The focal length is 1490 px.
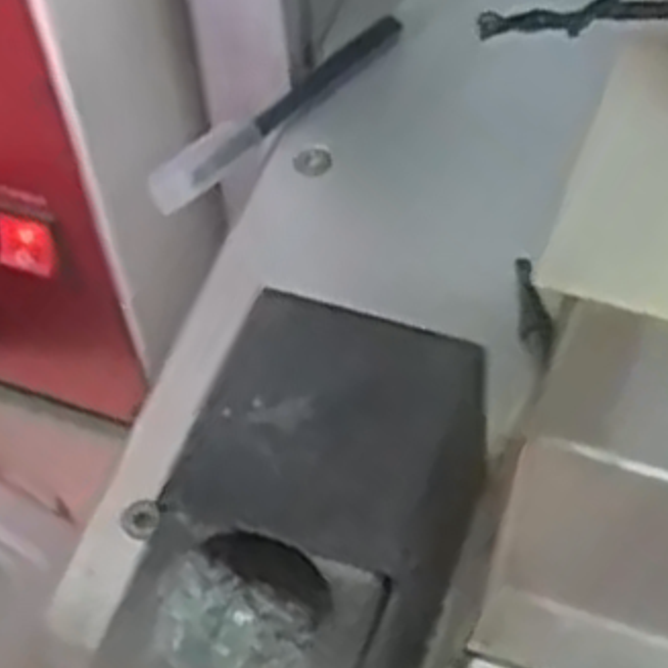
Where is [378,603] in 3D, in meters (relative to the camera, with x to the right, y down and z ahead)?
(0.009, 0.055, 0.299)

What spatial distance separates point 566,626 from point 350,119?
0.205m

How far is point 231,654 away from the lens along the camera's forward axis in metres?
0.349

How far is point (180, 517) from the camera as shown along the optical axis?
30.9cm

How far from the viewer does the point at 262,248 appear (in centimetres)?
43.8

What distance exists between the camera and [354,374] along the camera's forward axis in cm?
32.6

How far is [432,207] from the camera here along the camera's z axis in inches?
17.70

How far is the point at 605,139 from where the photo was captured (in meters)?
0.329

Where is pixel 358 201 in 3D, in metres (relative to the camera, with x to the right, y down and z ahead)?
(0.007, -0.039, 0.450)

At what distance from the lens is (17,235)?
0.490 m

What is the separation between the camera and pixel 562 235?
12.36 inches

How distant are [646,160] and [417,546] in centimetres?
9.6

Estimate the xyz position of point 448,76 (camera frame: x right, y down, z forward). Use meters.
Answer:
(0.035, -0.078, 0.462)

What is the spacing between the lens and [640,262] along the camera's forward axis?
1.018 feet
